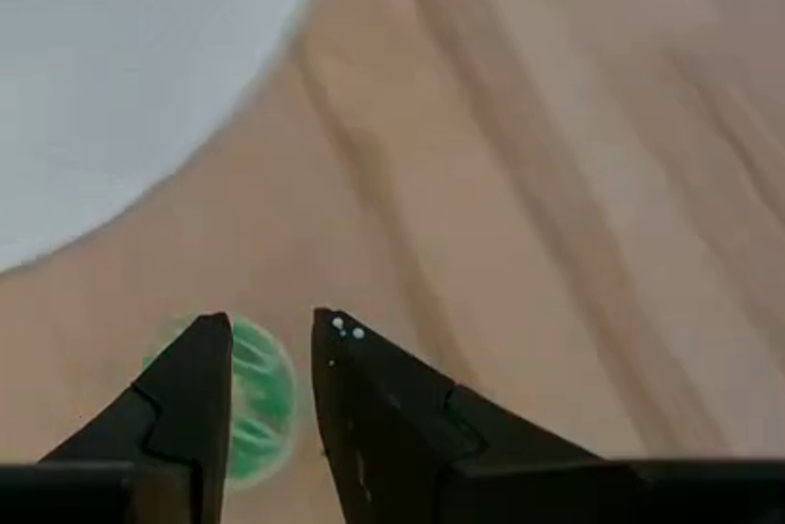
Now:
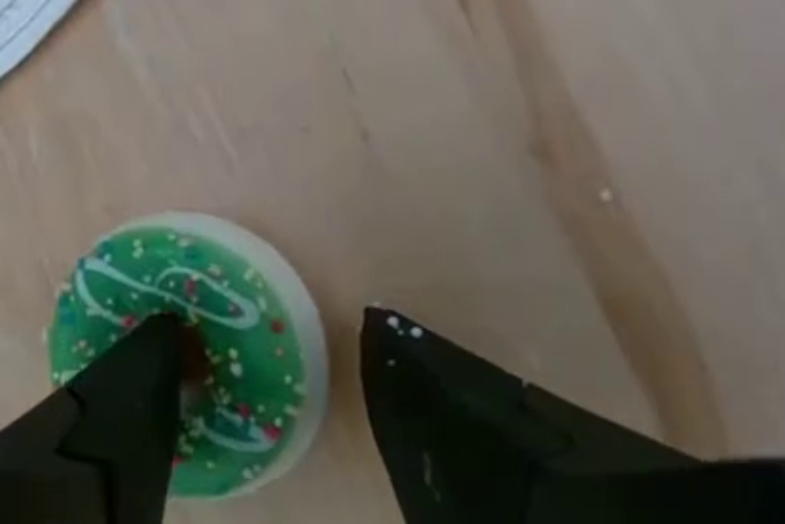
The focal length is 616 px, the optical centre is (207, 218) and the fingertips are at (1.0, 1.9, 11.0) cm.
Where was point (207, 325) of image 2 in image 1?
[240, 367]
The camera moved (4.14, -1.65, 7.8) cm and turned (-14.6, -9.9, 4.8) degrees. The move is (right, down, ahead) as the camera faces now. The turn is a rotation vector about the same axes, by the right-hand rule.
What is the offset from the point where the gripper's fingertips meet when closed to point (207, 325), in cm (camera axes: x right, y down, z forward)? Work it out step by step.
Same point in image 1: (240, 367)
Lens distortion: small
Without the rotation = (240, 367) rotated by (14.6, 9.9, -4.8) degrees = (353, 201)
Shift in x = 353 - 207 = 146 px
Pixels from centre = 353 - 207 = 146 px
Depth = (focal length * move right - pixels from centre * move ahead) / shift = (616 * 4.14 - 146 * 7.8) / 146 = (2550.24 - 1138.8) / 146 = 1411.44 / 146 = 9.7 cm
Right of the camera = (x - centre x) * depth / focal length = (207 - 207) * 9.7 / 616 = 0.0 cm
Down from the camera = (y - centre y) * depth / focal length = (325 - 218) * 9.7 / 616 = 1.7 cm
Offset = (right, down, depth) - fingertips = (0.0, 1.7, 9.7) - (1.0, 1.9, 11.0) = (-1.0, -0.2, -1.3) cm
Between the fingers? yes
